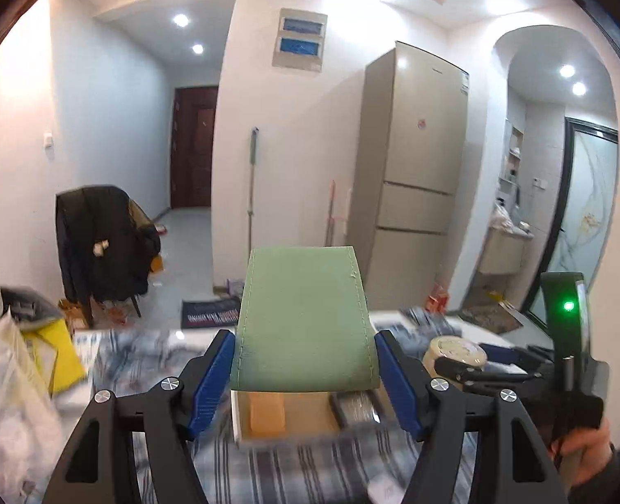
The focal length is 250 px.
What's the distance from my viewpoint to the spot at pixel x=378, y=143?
It's 128 centimeters away.
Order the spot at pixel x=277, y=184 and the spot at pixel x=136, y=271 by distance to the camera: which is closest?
The spot at pixel x=136, y=271 is closer.
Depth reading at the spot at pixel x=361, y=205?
Its depth is about 153 centimeters.
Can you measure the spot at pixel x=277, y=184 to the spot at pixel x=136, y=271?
Best guess: 103 centimeters.
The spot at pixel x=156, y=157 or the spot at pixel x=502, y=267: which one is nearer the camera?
Pretty sure it's the spot at pixel x=502, y=267.
